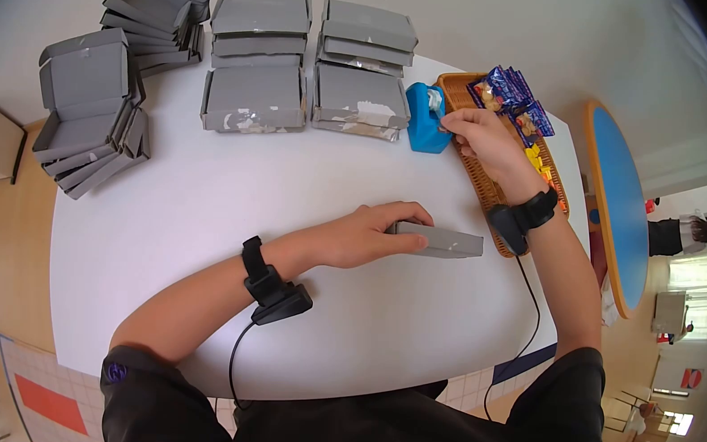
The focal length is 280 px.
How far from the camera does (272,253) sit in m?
0.267

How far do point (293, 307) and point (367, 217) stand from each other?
130mm

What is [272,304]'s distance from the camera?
286 mm

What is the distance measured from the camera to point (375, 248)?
28.0cm

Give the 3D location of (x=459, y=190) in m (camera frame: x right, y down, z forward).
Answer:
(0.178, -0.052, 0.441)

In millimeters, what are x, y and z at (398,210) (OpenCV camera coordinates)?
(51, -13, 315)

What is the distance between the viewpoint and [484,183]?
424 millimetres

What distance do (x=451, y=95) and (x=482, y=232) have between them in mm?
260

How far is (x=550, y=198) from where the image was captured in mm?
276

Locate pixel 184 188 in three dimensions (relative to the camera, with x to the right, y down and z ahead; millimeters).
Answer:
(-225, -47, 319)

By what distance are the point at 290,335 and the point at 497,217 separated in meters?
0.296

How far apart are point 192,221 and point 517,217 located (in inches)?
16.38

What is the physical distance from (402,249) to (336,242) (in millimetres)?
69

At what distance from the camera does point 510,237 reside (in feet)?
1.017

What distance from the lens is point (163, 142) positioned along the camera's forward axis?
12.64 inches

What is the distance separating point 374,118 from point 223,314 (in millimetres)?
306

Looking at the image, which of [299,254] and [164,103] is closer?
[299,254]

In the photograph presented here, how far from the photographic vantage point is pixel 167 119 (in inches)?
12.90

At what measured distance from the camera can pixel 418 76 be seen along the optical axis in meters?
0.462
